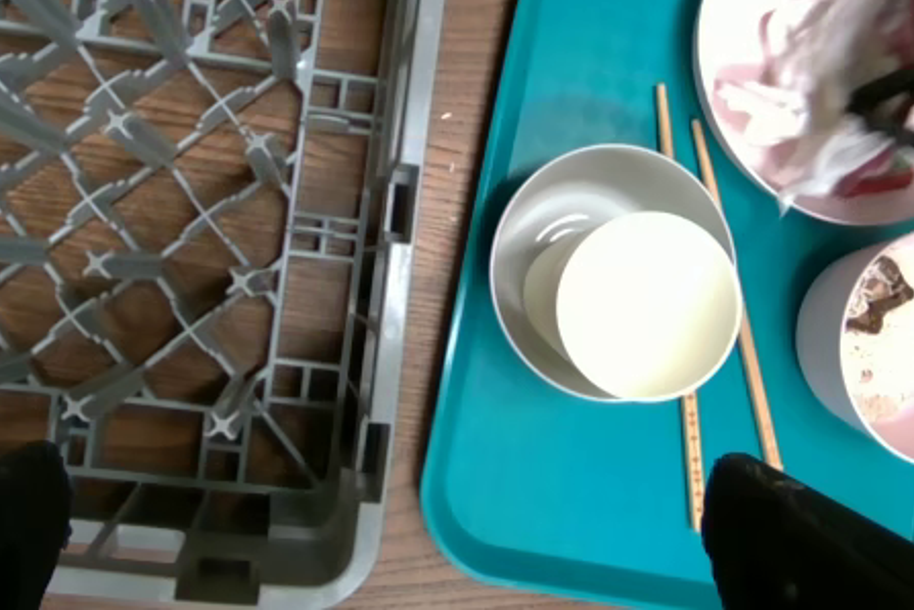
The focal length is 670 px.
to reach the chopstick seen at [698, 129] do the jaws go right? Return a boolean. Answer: True
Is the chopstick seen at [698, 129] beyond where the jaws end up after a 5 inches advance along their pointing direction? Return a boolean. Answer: True
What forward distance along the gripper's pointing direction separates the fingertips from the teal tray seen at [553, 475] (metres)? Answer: The teal tray seen at [553, 475] is 0.189 metres ahead.
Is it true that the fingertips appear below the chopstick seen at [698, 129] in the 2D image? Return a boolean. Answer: True.
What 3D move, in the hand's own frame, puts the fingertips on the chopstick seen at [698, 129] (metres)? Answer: Measured from the fingertips in the tool frame, the chopstick seen at [698, 129] lies 0.169 metres to the right, 0.031 metres down and 0.281 metres forward.
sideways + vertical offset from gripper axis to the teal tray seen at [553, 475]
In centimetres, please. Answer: In the tool frame, pointing the fingers straight at the teal tray seen at [553, 475] calls for a shift of 8.7 centimetres to the right and 19.0 centimetres down.
